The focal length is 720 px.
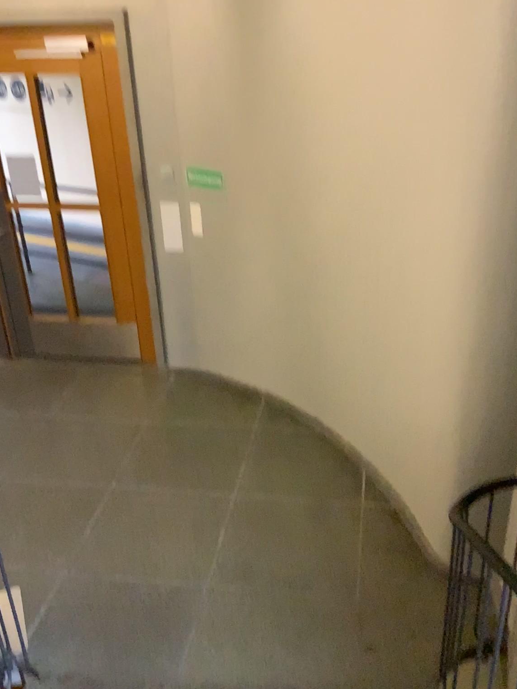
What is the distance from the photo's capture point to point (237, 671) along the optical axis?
3.08m

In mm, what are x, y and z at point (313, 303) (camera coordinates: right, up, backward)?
(325, 243, -4309)

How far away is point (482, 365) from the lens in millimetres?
2968

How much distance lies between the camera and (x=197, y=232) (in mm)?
4815

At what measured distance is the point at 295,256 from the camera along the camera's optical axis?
4.29 metres

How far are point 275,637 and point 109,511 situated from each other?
1.28 m

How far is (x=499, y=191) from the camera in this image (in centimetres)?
266

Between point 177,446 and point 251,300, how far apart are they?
1.06m

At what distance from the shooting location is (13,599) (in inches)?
120

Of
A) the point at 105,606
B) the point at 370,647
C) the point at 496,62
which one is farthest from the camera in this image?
the point at 105,606

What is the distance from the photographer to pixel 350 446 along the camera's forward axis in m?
4.41

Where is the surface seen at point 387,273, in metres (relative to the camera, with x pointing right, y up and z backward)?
(0.64, 0.35, -3.55)

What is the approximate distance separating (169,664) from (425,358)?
176 cm

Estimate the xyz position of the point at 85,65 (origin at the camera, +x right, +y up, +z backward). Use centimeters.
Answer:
(-111, 178, -463)

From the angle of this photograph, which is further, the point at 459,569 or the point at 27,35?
the point at 27,35

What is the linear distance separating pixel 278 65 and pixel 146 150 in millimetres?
1164

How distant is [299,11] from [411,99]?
3.26 feet

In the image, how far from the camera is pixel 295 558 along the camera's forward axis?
3694 millimetres

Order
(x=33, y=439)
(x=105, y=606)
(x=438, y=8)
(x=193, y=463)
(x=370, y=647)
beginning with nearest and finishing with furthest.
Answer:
1. (x=438, y=8)
2. (x=370, y=647)
3. (x=105, y=606)
4. (x=193, y=463)
5. (x=33, y=439)

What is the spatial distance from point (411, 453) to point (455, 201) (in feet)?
4.48

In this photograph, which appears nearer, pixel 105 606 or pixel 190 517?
pixel 105 606

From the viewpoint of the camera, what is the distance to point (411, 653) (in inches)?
123
